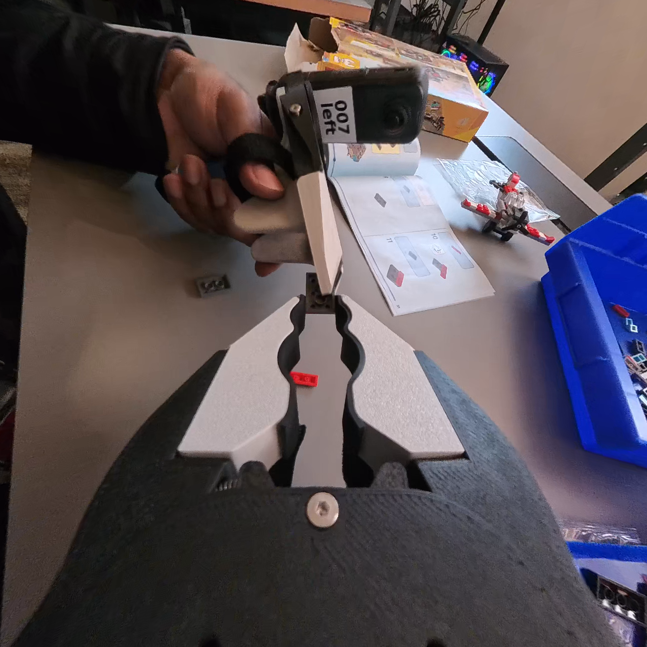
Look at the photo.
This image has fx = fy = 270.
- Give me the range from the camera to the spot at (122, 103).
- Approx. 20.1 cm
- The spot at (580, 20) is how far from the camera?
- Approx. 183.8 cm
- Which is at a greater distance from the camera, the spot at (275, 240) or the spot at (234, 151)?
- The spot at (275, 240)
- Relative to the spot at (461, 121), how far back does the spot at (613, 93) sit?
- Approx. 137.8 cm
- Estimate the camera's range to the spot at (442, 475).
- Approx. 6.0 cm
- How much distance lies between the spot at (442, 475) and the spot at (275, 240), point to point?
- Approx. 16.7 cm
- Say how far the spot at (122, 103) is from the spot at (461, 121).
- Approx. 45.5 cm
